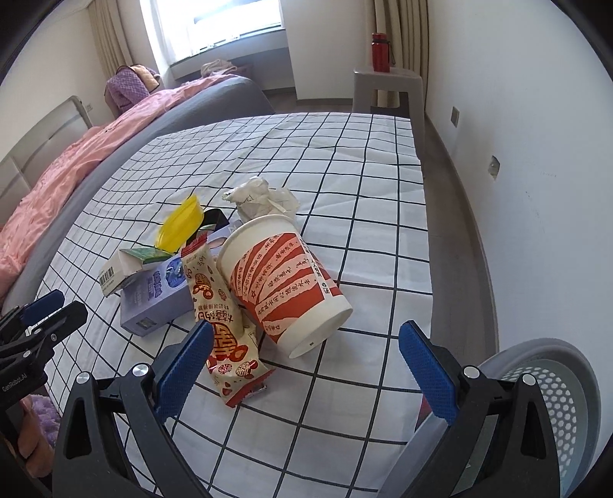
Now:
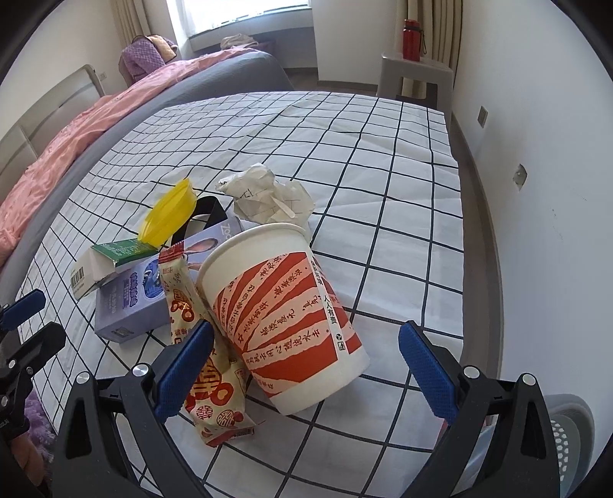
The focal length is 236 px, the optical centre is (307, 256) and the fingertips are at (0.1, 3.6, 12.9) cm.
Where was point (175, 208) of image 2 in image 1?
[186, 220]
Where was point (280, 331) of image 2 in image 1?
[281, 282]
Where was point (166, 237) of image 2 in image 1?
[179, 244]
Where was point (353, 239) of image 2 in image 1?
[333, 230]
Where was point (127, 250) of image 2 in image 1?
[149, 254]
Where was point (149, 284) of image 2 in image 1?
[172, 277]
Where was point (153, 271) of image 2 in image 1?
[174, 267]
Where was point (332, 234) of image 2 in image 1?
[316, 228]
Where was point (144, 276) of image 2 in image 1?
[166, 272]
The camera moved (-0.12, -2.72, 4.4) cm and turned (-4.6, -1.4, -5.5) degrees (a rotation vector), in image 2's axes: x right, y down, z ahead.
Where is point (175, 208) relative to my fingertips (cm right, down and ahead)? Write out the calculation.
Same point in image 1: (186, 220)
Lens distortion: too large to triangulate
Depth by eye ≈ 18.3 cm
Right of the camera ≈ -11.7 cm
Down from the camera ≈ -4.2 cm
Offset = (right, down, depth) − fingertips = (-11.7, -4.2, 18.3) − (0.1, 3.6, 12.9) = (-11.8, -7.8, 5.4) cm
Would the fingertips close on that exact spot? no
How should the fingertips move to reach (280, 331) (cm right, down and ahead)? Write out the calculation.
Same point in image 1: (281, 282)
Lens distortion: small
With the camera's turn undone = (281, 282) rotated by (4.6, 1.4, 5.5) degrees = (285, 261)
Shift in y = 261 − 331 = -70 px
Pixels from centre = 261 − 256 = 5 px
Depth = (focal length × move down − pixels from centre × move ahead) ÷ shift = (236 × (-2.72) − 5 × 4.4) ÷ (-70) = (-641.92 − 22) ÷ (-70) = -663.92 ÷ (-70) = 9.5 cm
Right of the camera = (x − centre x) × depth ÷ focal length = (280 − 307) × 9.5 ÷ 236 = -1.1 cm
Down from the camera = (y − centre y) × depth ÷ focal length = (331 − 256) × 9.5 ÷ 236 = 3.0 cm
Offset = (right, down, depth) − fingertips = (-1.1, 3.0, 9.5) − (0.1, 3.6, 12.9) = (-1.2, -0.6, -3.4) cm
Would the fingertips close on that exact spot? maybe
